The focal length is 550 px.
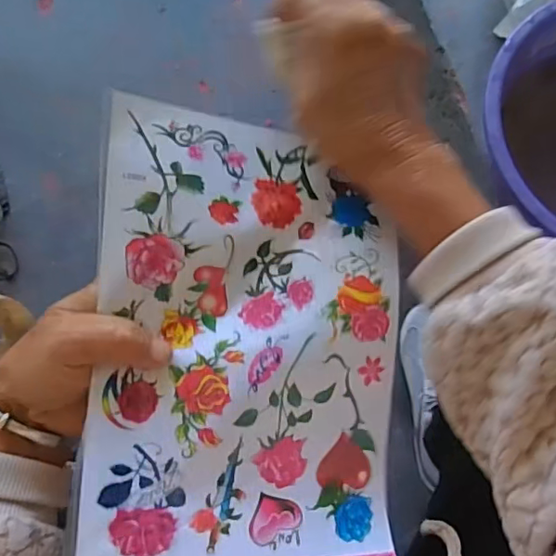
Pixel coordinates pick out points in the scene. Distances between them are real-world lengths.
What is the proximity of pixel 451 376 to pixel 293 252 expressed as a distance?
0.110 metres

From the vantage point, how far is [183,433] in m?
0.282

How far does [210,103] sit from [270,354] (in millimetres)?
659

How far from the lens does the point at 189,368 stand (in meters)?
0.289

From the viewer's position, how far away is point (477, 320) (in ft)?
0.822

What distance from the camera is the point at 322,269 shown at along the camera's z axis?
0.311 meters

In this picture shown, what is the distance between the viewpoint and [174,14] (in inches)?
35.43

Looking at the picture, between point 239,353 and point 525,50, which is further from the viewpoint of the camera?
point 525,50

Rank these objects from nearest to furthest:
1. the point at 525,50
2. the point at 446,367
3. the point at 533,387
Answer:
the point at 533,387 → the point at 446,367 → the point at 525,50

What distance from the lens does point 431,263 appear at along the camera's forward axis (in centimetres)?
28.6

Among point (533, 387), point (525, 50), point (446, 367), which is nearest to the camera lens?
point (533, 387)

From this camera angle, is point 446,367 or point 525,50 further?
point 525,50

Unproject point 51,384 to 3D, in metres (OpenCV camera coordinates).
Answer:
(-0.110, 0.053, 0.269)

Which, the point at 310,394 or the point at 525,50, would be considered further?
the point at 525,50

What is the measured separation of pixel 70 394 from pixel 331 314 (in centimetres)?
14.0

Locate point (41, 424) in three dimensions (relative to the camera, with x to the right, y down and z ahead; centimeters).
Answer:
(-12.2, 7.7, 28.6)

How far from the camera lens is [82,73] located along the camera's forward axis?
34.50 inches

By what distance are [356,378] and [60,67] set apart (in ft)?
2.573

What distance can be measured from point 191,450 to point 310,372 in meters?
0.074

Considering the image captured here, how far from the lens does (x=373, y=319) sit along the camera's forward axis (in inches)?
11.95

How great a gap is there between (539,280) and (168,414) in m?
0.192

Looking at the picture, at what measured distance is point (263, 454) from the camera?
290 mm

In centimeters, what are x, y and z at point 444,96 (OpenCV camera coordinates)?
(20.6, -21.9, 68.4)
